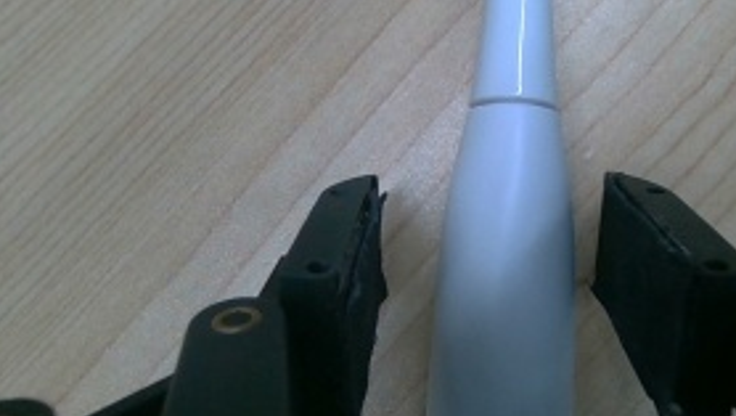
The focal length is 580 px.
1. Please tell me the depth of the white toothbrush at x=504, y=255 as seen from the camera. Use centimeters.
The camera is 9.3 centimeters from the white toothbrush at x=504, y=255.
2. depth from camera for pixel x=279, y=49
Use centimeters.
I'd estimate 12.5 centimeters.
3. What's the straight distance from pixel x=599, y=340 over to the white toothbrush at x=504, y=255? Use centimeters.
~3.2 centimeters
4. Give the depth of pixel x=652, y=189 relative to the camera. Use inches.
Somewhere near 3.3 inches.
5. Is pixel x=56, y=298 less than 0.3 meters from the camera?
Yes
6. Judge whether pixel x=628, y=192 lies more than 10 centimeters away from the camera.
No
